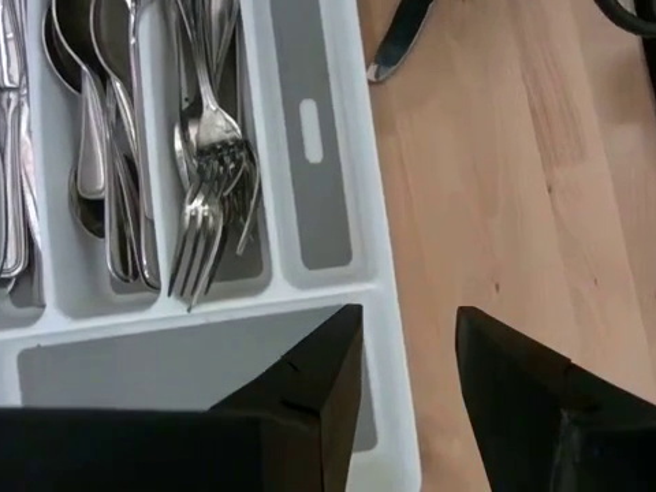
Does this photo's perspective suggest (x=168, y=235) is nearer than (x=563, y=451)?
No

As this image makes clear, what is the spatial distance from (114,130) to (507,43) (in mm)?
260

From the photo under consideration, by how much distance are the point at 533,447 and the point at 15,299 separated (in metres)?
0.305

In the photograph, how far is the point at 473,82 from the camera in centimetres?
29.5

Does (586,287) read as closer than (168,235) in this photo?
No

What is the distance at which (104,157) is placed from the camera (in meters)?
0.263

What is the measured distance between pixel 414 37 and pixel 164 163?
0.594ft

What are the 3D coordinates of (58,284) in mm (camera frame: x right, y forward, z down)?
(-144, 245, 21)

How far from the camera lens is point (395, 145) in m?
0.292

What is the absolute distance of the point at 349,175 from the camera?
0.930ft

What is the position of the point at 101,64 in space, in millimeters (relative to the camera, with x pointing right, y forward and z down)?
(-127, 258, -102)

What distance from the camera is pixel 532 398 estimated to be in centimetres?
6.4

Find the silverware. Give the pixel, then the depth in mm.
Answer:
(93, 148), 264 mm

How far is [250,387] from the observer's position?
0.067 meters

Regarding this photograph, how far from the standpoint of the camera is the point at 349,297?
0.263 meters

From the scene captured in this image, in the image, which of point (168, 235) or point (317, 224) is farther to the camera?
point (317, 224)

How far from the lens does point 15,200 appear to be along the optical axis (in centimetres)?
27.3

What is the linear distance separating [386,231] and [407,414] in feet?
0.356
